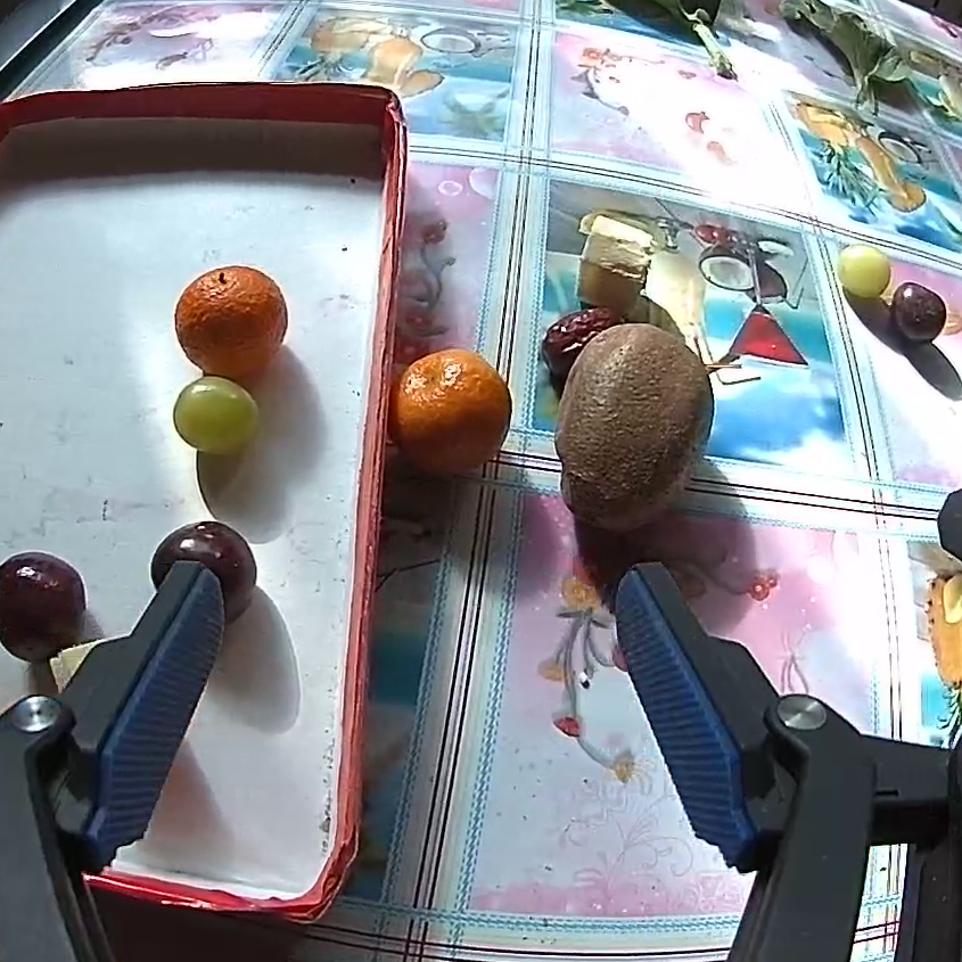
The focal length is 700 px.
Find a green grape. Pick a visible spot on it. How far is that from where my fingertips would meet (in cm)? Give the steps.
Where the fingertips would meet: at (418, 572), depth ≈ 13.1 cm
Green grape: at (214, 412), depth ≈ 19.3 cm
Forward = object depth - fingertip depth = 19.3 - 13.1 = 6.2 cm
Right of the fingertips ≈ -5.8 cm
Down from the fingertips ≈ -2.8 cm
Distance = sqrt(forward^2 + right^2 + down^2) = sqrt(6.2^2 + (-5.8)^2 + (-2.8)^2) = 8.9 cm
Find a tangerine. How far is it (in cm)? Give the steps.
Pixel: (449, 412)
Edges: (451, 350), (451, 473)
Span in pixels = 473 - 350 = 123 px
Physical span ≈ 3.4 cm
Depth = focal length * physical span / span in pixels = 700 * 3.4 / 123 = 19.3 cm
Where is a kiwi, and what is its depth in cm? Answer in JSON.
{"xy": [632, 433], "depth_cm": 18.1}
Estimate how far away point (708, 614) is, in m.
0.187
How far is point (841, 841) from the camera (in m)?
0.051
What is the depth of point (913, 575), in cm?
19.3
